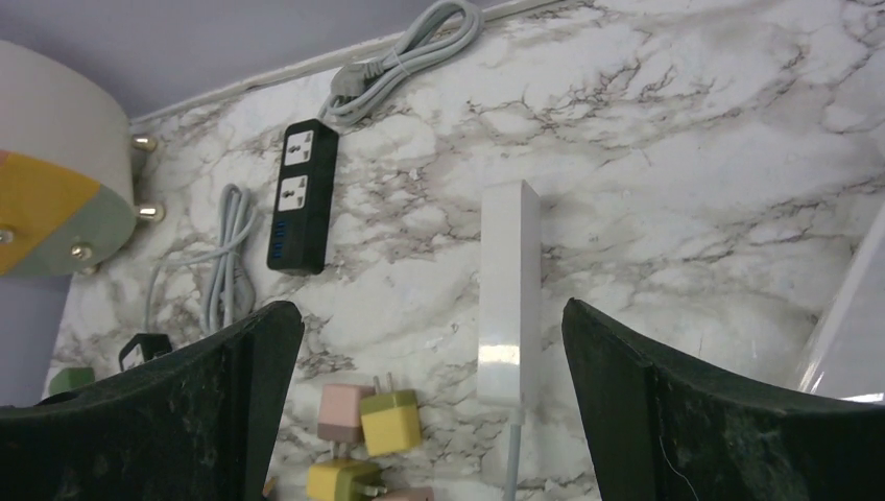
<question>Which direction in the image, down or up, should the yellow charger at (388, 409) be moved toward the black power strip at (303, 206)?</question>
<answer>up</answer>
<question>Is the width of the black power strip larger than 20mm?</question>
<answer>yes</answer>
